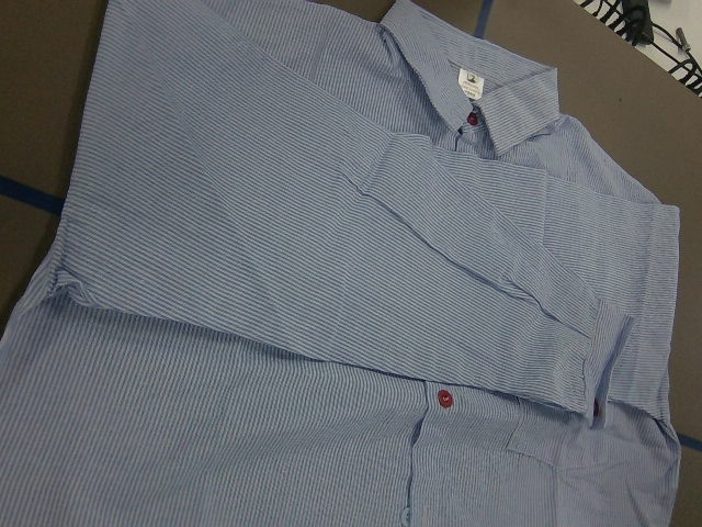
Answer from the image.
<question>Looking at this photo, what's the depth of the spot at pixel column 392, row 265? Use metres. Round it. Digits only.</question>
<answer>0.37</answer>
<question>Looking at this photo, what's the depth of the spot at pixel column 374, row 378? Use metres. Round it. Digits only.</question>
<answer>0.35</answer>
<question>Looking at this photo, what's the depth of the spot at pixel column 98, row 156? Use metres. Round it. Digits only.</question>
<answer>0.30</answer>
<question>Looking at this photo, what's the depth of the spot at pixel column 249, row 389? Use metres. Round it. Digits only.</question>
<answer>0.31</answer>
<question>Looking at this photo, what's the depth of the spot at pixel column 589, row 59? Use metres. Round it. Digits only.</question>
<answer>0.53</answer>
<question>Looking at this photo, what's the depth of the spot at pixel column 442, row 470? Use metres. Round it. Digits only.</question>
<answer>0.37</answer>
